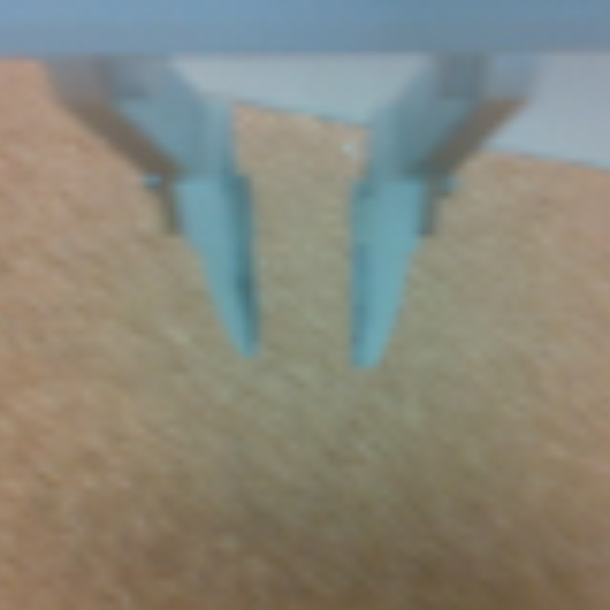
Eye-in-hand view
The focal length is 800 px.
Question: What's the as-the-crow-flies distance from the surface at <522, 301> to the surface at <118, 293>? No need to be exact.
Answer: 20 centimeters

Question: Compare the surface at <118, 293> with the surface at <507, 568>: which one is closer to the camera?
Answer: the surface at <507, 568>

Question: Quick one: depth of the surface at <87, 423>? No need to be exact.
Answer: 34 centimeters

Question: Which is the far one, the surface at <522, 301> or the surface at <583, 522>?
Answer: the surface at <522, 301>

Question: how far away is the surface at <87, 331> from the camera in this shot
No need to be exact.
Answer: 36 centimeters

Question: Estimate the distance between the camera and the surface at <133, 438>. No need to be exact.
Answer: 33 centimeters

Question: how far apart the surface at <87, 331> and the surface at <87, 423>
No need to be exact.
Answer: 5 centimeters

